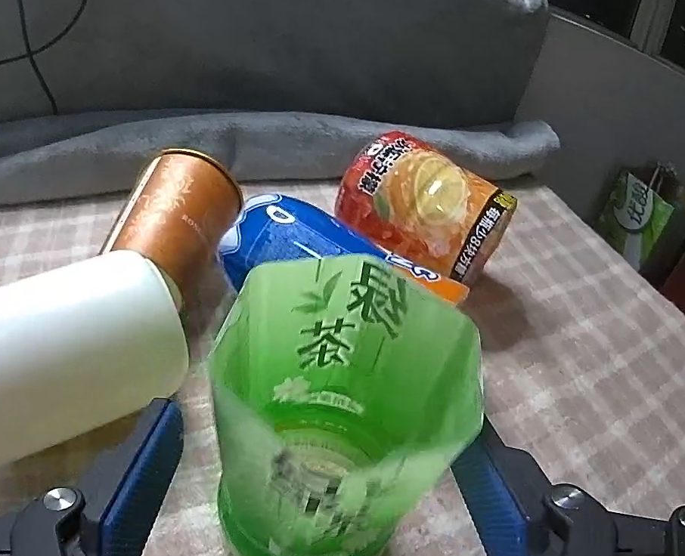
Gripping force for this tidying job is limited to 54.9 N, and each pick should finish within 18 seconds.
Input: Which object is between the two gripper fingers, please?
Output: The green cut-bottle cup
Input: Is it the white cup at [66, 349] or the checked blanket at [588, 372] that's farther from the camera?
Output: The checked blanket
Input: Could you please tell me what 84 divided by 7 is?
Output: 84 divided by 7 is 12.
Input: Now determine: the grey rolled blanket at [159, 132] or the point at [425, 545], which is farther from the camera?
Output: The grey rolled blanket at [159, 132]
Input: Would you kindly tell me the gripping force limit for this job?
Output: The gripping force limit is 54.9 N.
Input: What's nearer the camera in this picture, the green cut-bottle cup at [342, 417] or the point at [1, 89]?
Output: The green cut-bottle cup at [342, 417]
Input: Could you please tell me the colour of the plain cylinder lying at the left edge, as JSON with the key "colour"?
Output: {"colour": "white"}
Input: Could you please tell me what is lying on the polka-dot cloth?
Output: The cloth is checked rather than polka-dot, and several cup-like containers are lying on it.
